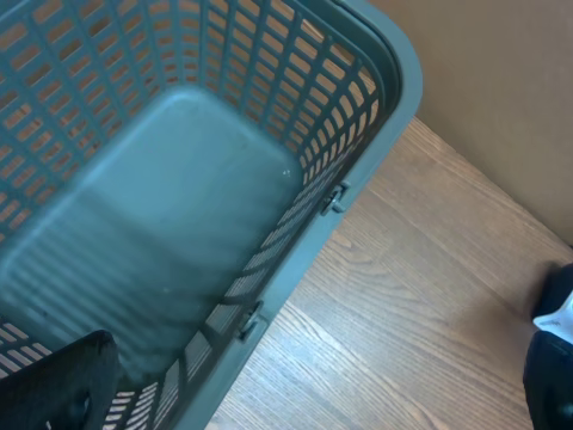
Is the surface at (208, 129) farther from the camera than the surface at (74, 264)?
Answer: yes
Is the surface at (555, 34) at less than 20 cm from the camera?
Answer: no
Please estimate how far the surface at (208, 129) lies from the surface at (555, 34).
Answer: 45.0 cm
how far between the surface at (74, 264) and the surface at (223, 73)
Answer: 29.6 cm
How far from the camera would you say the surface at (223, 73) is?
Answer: 50.4 cm
